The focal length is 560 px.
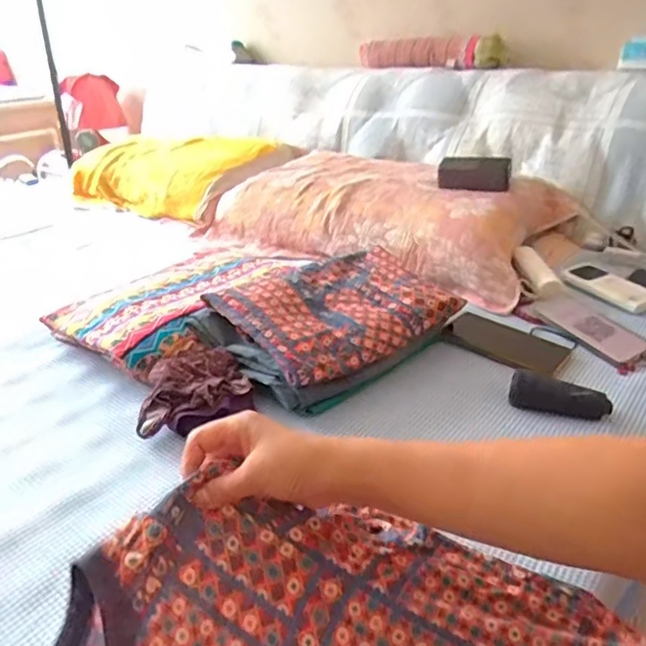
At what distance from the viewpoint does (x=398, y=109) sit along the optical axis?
4.444 feet

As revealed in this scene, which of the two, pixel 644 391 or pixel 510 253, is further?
pixel 510 253

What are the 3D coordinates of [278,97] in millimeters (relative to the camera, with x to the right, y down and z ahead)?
(-122, -621, 1553)

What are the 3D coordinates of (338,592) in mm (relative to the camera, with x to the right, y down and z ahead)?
(12, 198, 415)

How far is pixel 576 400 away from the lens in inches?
25.82

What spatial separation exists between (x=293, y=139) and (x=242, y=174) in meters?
0.306

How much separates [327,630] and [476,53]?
132.1 centimetres

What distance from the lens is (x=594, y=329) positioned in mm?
801

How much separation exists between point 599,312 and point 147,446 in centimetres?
66.5

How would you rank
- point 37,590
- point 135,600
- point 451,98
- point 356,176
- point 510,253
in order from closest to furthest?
point 135,600, point 37,590, point 510,253, point 356,176, point 451,98

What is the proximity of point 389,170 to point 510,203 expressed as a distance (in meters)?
0.287

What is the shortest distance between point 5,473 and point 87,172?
1.147m

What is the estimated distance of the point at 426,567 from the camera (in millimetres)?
441

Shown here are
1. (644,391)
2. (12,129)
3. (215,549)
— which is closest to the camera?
(215,549)

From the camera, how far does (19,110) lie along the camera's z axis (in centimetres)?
239.4

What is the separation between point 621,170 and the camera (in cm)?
107.0

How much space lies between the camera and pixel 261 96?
5.128 ft

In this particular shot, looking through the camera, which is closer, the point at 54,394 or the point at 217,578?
the point at 217,578

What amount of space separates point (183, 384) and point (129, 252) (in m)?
0.688

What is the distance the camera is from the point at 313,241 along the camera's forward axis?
3.598 ft

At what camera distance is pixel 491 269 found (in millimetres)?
913

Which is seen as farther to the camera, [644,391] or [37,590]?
[644,391]

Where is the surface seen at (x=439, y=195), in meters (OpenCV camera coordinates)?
(0.216, -0.235, 1.042)
